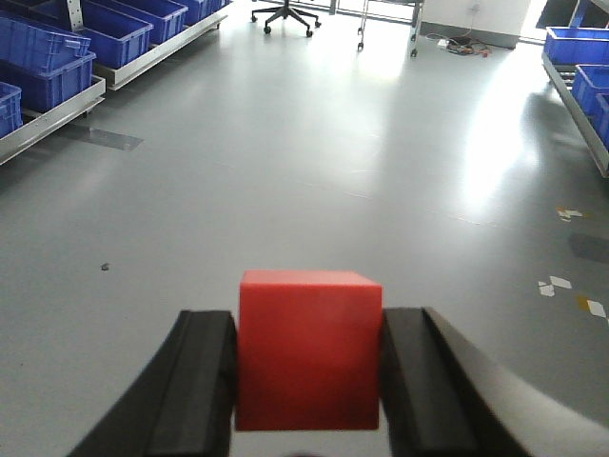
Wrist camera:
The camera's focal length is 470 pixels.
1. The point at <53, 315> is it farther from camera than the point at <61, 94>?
no
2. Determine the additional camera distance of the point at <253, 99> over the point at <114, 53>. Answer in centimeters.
around 51 centimetres
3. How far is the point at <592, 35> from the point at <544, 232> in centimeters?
around 210 centimetres
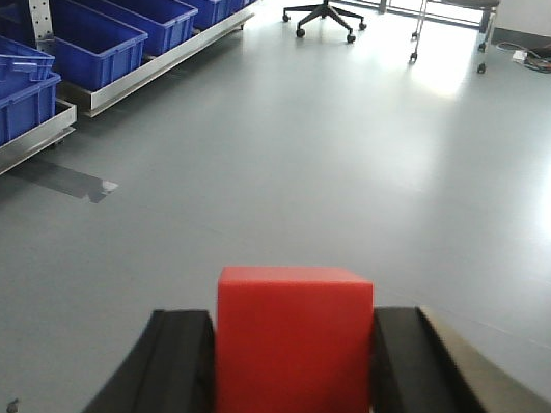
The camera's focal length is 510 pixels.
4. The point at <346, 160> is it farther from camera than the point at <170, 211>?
yes
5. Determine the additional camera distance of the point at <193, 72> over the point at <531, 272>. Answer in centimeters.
around 121 centimetres
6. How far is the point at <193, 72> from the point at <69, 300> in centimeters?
around 177 centimetres
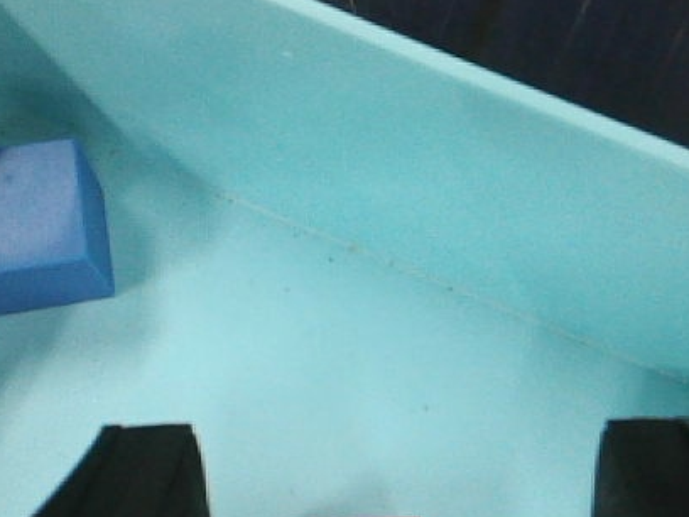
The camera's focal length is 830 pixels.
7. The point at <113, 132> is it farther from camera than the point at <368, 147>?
yes
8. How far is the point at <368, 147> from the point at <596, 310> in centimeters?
around 9 centimetres
